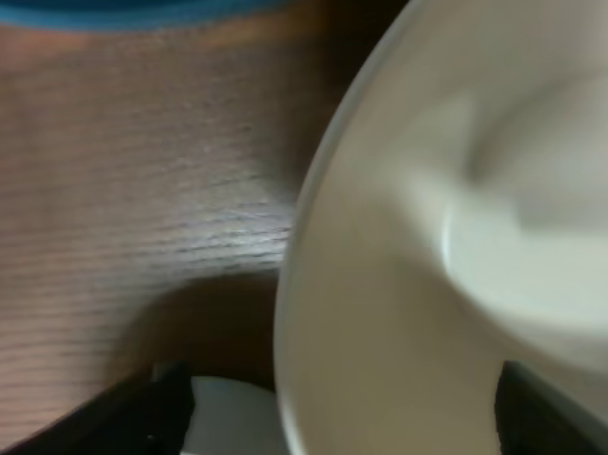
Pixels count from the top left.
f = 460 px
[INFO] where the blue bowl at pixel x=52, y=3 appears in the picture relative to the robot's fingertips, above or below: above
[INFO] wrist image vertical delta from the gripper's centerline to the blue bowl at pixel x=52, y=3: up by 3.0 in
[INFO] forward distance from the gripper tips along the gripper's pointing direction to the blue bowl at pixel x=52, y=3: 2.4 in
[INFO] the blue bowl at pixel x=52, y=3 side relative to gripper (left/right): left
